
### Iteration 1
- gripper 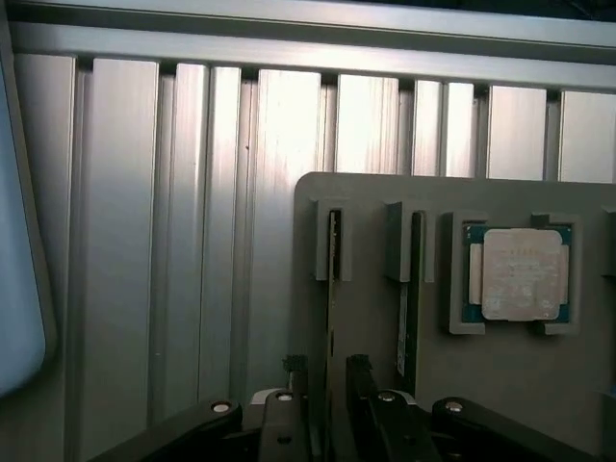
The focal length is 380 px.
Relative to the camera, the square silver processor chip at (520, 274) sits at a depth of 7.0 in.
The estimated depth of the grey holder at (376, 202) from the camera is 7.4 in.

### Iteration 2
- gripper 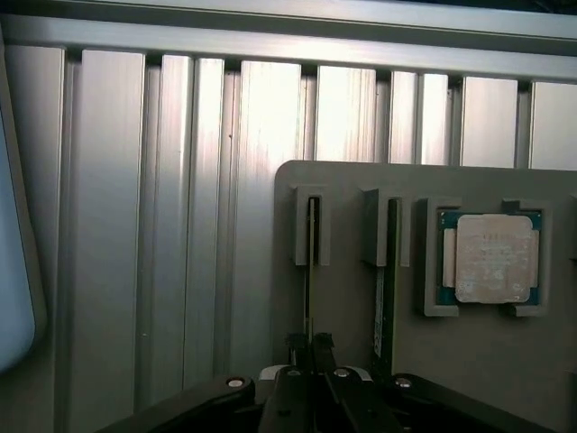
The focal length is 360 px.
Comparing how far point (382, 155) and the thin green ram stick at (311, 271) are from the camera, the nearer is the thin green ram stick at (311, 271).
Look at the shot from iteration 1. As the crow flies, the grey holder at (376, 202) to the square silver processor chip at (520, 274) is 3.0 in.
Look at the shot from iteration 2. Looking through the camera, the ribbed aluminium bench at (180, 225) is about 7.2 in away.

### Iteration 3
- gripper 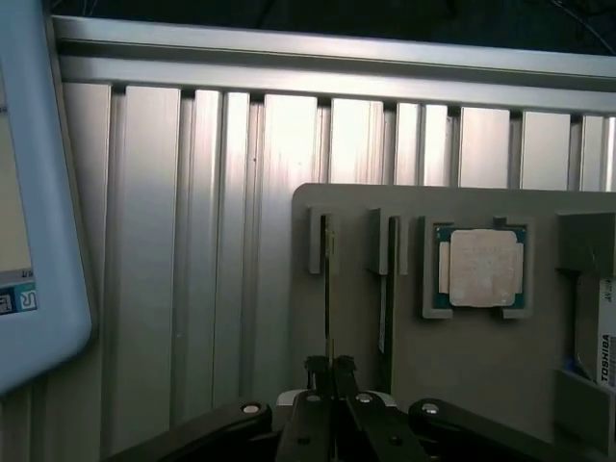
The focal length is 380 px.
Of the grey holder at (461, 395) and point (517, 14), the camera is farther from point (517, 14).
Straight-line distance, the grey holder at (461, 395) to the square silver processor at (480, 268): 3.1 in.

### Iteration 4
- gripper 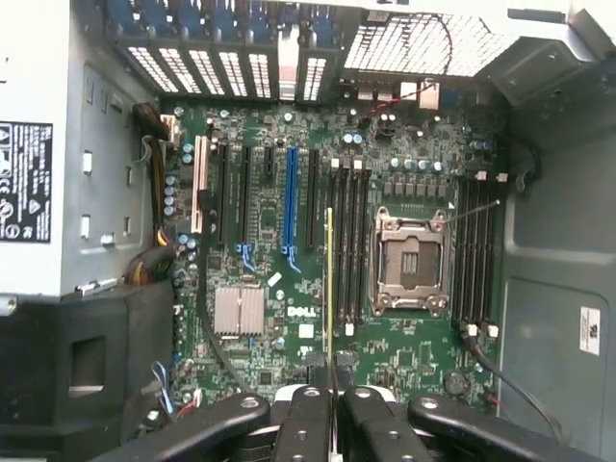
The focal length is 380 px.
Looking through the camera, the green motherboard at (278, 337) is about 14.0 in away.

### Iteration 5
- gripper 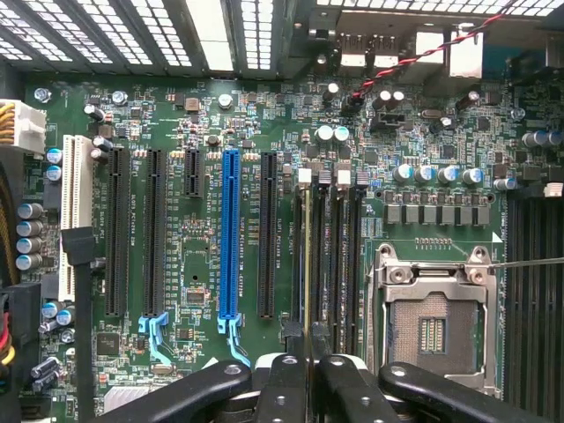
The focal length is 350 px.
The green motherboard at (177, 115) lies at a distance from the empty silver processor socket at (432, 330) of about 7.5 in.
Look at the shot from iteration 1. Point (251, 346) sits 7.3 in from the camera.
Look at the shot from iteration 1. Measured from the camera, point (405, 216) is 6.6 in away.
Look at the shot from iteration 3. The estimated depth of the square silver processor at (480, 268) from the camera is 8.4 in.
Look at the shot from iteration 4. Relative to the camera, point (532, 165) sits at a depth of 13.0 in.
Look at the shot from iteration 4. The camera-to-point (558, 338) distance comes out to 11.4 in.
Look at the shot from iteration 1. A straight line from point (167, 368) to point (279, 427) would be 4.6 in long.
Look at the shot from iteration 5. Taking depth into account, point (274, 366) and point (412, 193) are 5.4 in apart.
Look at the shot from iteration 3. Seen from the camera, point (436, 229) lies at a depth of 8.4 in.
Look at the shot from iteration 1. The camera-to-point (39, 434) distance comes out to 7.1 in.
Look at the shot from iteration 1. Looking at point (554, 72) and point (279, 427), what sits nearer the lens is point (279, 427).
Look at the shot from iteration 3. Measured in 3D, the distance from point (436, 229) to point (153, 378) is 7.3 in.
